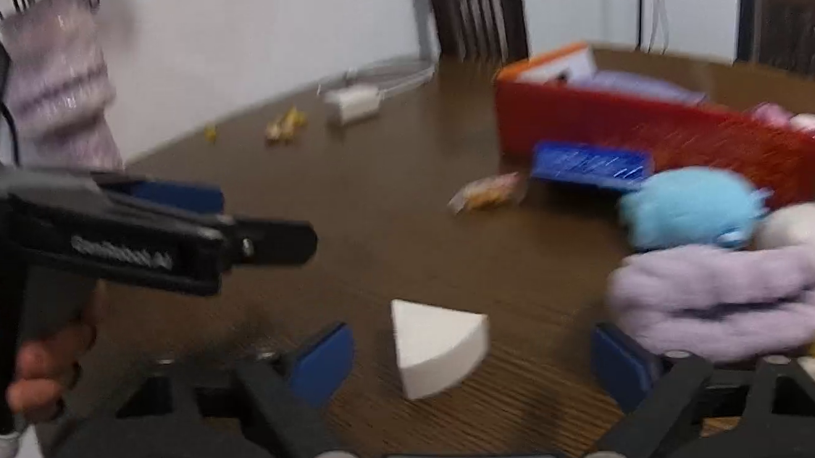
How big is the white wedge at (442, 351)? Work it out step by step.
Actual span ≈ 3.6 cm
Opposite edges: (438, 306), (447, 389)
Span in the image = √((447 − 438)² + (389 − 306)²) = 83 px
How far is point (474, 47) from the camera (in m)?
1.019
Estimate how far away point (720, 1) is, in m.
1.526
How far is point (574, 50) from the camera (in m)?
0.492
